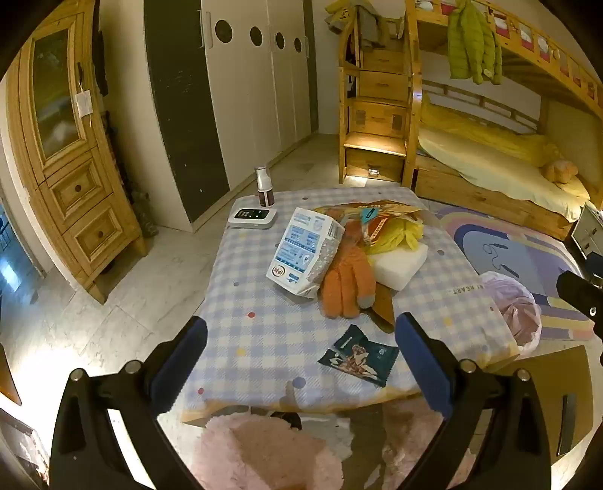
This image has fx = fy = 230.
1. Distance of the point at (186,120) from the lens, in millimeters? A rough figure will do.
896 mm
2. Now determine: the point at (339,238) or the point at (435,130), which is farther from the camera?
the point at (435,130)
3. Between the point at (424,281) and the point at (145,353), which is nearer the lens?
the point at (424,281)
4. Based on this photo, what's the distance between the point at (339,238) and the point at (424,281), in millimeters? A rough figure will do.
160 mm
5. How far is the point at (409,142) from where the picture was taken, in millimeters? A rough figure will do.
1146 mm
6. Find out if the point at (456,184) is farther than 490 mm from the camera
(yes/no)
yes
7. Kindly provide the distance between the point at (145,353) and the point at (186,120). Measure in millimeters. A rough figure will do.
1051 mm
